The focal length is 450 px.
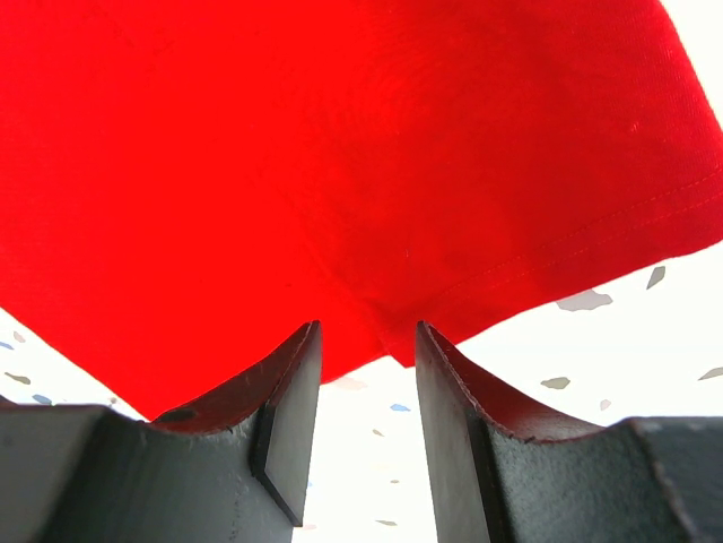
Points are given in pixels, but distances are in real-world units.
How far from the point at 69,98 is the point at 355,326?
0.472ft

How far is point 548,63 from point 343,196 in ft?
0.259

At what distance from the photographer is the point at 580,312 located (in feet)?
0.576

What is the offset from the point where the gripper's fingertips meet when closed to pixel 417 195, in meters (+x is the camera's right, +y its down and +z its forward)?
(0.018, -0.048, 0.010)

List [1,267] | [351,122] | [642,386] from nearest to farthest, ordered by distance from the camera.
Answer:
[351,122] → [642,386] → [1,267]

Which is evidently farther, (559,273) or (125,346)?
(125,346)

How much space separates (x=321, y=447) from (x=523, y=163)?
0.206 metres

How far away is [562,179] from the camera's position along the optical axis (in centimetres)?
14.6

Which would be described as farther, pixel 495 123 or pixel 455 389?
pixel 495 123

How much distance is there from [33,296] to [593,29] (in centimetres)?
28.3

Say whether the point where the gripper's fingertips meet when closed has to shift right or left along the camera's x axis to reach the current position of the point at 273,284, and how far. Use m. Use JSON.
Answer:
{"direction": "left", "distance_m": 0.042}

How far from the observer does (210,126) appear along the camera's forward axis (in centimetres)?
15.9

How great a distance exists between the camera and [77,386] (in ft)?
0.946

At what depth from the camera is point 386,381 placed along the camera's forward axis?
8.78 inches

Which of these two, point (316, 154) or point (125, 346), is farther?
point (125, 346)

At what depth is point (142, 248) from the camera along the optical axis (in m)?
0.203

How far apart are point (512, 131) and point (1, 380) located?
1.187ft

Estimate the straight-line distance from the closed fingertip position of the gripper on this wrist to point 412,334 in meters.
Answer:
0.051

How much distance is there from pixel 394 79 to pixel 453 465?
0.112 m

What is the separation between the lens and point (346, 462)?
27.6cm

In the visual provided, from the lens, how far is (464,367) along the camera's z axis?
0.103 m

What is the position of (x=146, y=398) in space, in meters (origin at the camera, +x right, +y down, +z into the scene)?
(-0.140, 0.075, 0.275)

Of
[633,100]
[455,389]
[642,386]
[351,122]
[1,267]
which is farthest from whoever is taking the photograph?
[1,267]

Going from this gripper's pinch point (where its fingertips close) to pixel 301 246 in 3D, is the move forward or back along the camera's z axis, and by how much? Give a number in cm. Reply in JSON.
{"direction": "forward", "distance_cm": 3.4}

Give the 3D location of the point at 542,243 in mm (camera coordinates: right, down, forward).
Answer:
(62, -13, 160)

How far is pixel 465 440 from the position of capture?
2.76 inches

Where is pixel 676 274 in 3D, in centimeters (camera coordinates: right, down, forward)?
(11.0, -0.2, 15.8)
